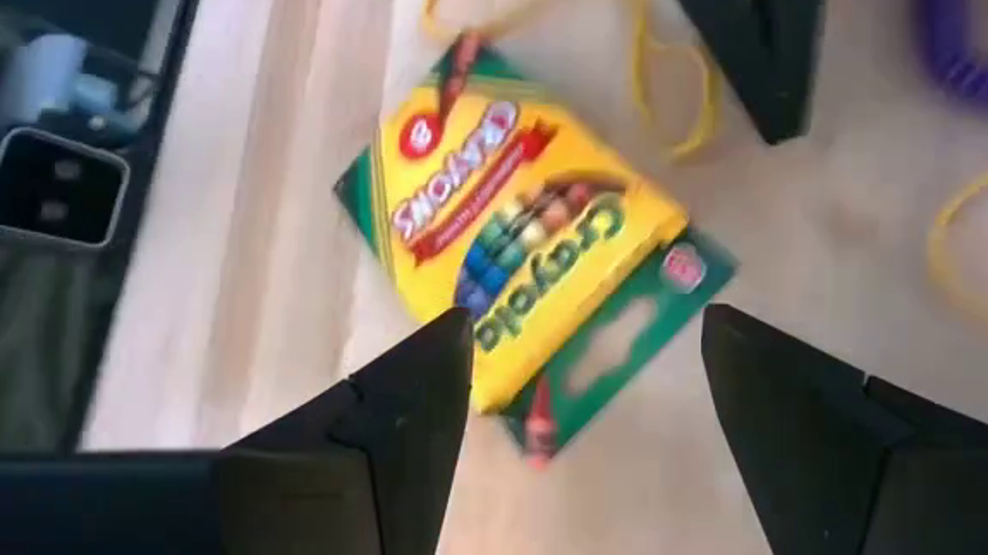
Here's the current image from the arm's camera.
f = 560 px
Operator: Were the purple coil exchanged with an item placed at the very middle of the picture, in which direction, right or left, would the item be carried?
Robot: right
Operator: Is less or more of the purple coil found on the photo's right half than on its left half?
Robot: more
